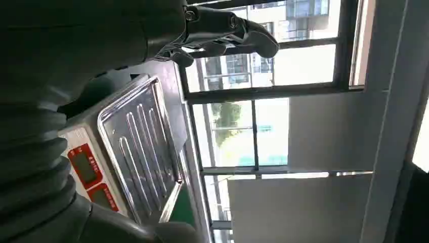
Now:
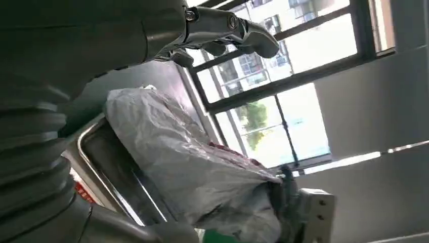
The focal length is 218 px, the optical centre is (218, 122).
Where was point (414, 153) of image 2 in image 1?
[355, 181]
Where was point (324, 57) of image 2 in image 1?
[304, 77]
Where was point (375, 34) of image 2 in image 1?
[352, 68]
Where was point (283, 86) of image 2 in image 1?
[262, 94]
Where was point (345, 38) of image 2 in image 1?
[325, 66]
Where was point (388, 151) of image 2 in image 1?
[336, 173]
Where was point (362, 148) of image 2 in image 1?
[316, 165]
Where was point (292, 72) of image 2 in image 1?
[273, 82]
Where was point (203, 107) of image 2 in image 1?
[182, 95]
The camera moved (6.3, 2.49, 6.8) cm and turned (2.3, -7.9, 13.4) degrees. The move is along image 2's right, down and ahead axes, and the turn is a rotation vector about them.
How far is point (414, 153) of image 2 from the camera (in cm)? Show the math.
Match in image 1: (355, 181)
Lens distortion: small
Without the rotation = (355, 181) rotated by (-2.3, 7.9, -13.4) degrees = (415, 156)
Disparity in y = 156 - 153 = 3 px, too small to triangulate
Estimated depth ≈ 285.5 cm
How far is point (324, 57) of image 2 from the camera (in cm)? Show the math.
Match in image 1: (304, 77)
Lens distortion: small
Without the rotation = (304, 77) rotated by (-2.3, 7.9, -13.4) degrees = (327, 60)
Disparity in x = 327 - 324 = 3 px, too small to triangulate
Estimated depth ≈ 279.6 cm
